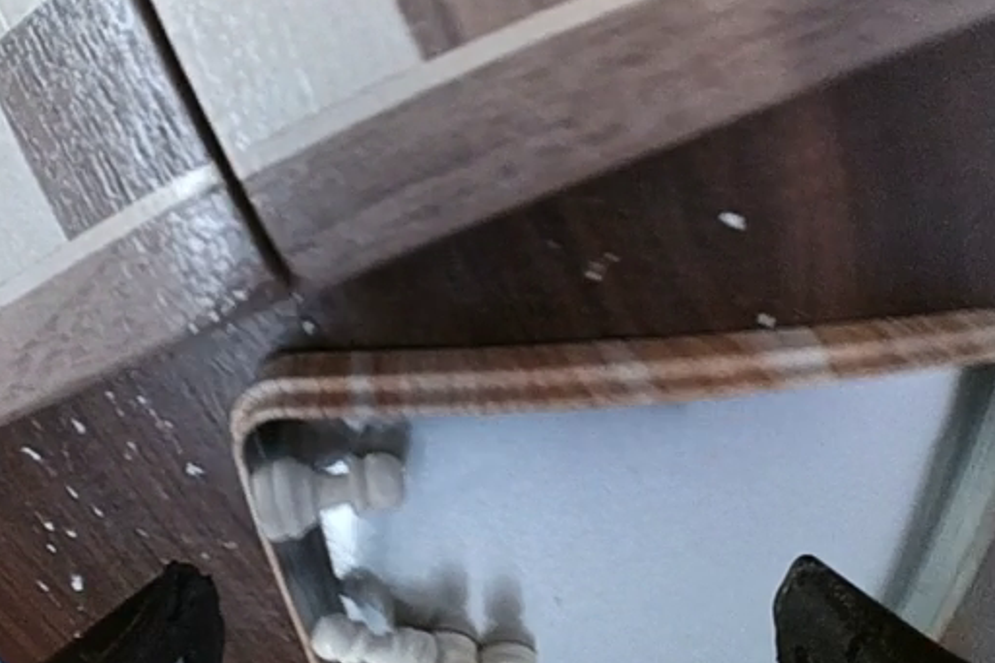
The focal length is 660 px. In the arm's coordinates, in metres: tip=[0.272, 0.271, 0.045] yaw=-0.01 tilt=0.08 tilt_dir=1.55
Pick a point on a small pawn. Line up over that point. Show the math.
Small pawn: at (404, 658)
Spot straight below the gripper: (493, 474)
Offset right in the image ≈ -0.021 m
Offset up in the image ≈ -0.044 m
Image right, in the arm's axes = (cos(yaw), sin(yaw)) = (cos(-0.01), sin(-0.01)) = (1.000, -0.010)
Image up, in the arm's axes = (-sin(yaw), cos(yaw)) = (0.010, 1.000)
Move = offset right · image right + offset up · image up = -0.021 · (1.000, -0.010) + (-0.044) · (0.010, 1.000) = (-0.021, -0.044) m
New position = tip + move = (0.272, 0.271) + (-0.021, -0.044) = (0.251, 0.227) m
Distance to move = √((-0.021)² + (-0.044)²) = 0.049 m
Lined up to begin with (within 0.02 m)? 0.049 ≥ 0.02, so no
